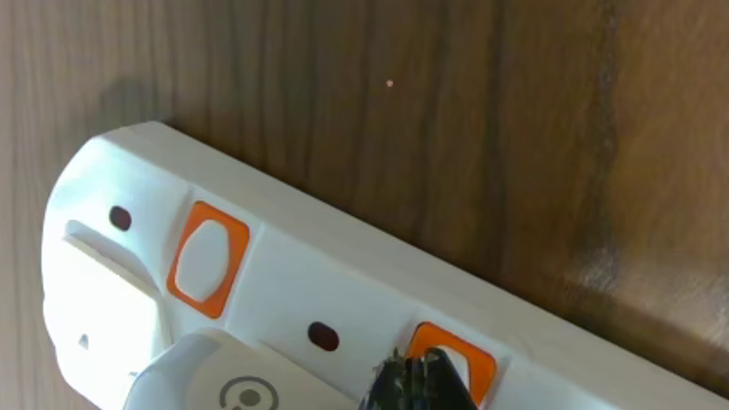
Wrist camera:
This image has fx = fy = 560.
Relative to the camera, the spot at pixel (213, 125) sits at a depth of 5.5 inches.
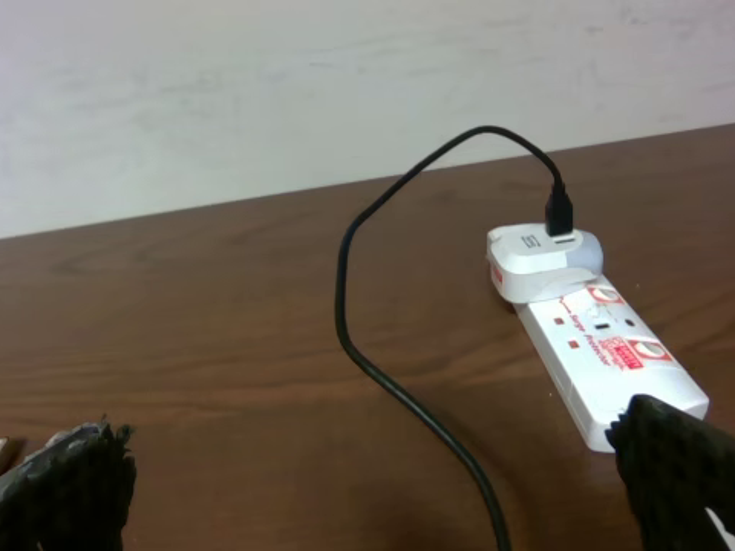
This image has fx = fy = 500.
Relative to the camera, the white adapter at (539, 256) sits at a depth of 12.7 inches.
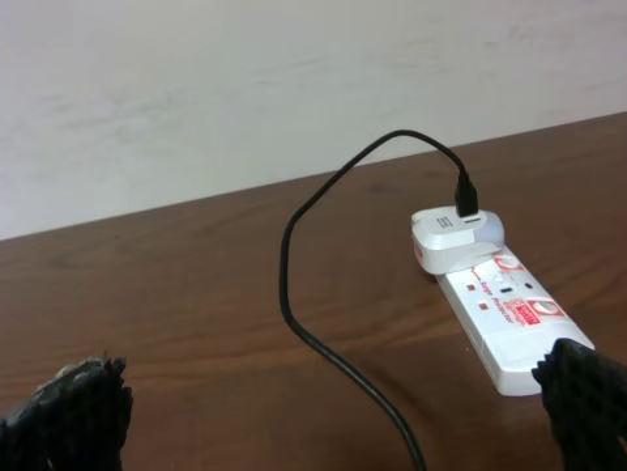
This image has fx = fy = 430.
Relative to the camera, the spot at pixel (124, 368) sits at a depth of 13.8 inches.
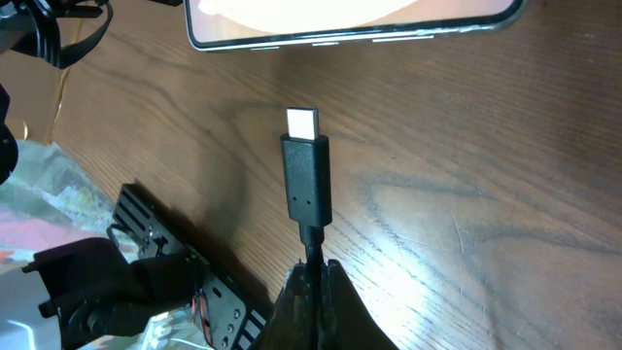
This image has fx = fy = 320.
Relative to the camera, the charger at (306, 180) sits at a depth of 3.5 inches.
